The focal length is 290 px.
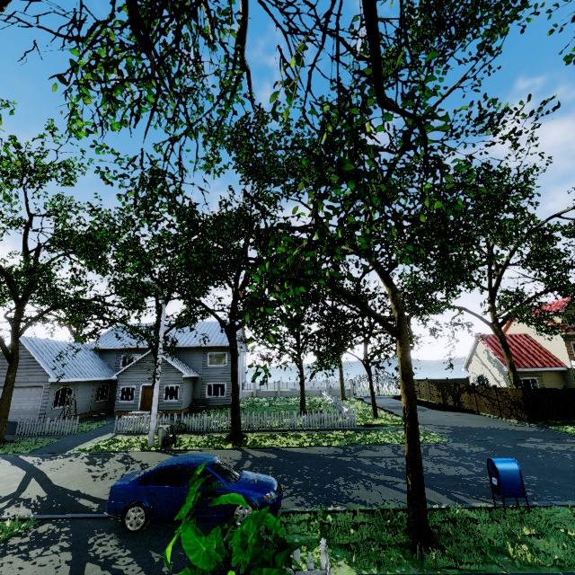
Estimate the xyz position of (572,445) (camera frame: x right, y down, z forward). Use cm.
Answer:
(1394, 771, 1405)

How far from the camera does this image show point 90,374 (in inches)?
1008

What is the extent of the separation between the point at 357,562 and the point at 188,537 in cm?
486

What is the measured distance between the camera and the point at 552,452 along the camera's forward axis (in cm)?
1299

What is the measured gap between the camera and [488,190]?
16.3ft

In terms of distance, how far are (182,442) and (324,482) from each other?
9.53 m

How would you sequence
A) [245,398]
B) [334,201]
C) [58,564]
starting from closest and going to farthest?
[334,201], [58,564], [245,398]

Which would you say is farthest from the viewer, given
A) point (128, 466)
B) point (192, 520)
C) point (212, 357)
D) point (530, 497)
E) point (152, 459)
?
point (212, 357)

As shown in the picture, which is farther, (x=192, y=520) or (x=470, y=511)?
(x=470, y=511)

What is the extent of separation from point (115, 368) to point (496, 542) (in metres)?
32.3

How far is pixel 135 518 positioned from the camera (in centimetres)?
724

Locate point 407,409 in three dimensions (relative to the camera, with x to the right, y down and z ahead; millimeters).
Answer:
(2982, 3027, 7148)

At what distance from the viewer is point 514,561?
225 inches

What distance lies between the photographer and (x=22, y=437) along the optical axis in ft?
60.6

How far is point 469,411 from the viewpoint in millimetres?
24859

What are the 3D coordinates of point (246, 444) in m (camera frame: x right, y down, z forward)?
(-2.21, 8.49, 15.56)

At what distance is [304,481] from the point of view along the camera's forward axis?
34.0 feet

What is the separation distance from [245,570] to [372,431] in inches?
663

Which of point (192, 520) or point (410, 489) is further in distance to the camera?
point (410, 489)

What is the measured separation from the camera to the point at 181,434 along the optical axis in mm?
18141

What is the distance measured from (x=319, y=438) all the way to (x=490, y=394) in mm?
16175

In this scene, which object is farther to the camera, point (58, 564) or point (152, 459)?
point (152, 459)

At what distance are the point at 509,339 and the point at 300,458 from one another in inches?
1065
